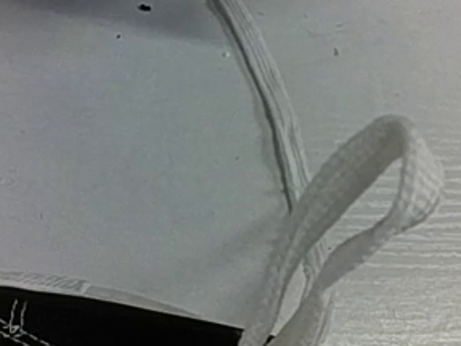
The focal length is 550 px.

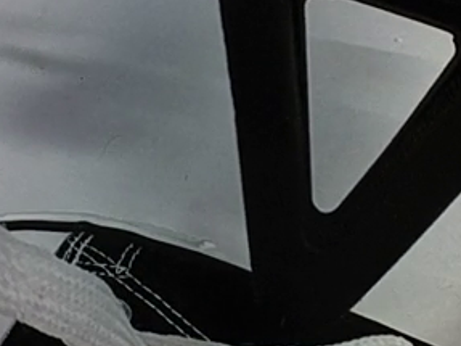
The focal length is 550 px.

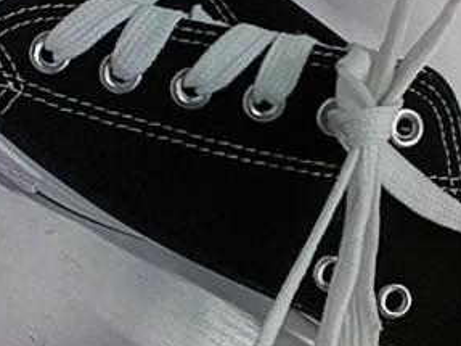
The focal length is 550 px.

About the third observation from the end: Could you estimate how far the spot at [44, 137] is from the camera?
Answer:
~19.6 cm
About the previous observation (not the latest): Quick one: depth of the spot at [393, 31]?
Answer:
~20.1 cm
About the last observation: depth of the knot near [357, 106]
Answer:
~10.9 cm
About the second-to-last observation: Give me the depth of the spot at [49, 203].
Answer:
~19.9 cm
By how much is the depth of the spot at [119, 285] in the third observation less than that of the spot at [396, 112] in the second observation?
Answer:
3.9 cm
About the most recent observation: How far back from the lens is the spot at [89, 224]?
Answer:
~14.7 cm
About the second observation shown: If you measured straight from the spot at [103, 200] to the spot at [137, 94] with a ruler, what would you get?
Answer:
~4.7 cm
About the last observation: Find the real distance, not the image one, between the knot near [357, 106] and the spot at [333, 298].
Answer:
~4.0 cm
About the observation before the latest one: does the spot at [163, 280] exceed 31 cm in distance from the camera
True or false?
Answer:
false
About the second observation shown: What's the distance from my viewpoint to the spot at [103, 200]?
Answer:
~19.4 cm
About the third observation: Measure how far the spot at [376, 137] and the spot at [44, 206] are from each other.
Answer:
~9.1 cm
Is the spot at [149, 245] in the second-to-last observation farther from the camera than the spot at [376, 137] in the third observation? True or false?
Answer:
true
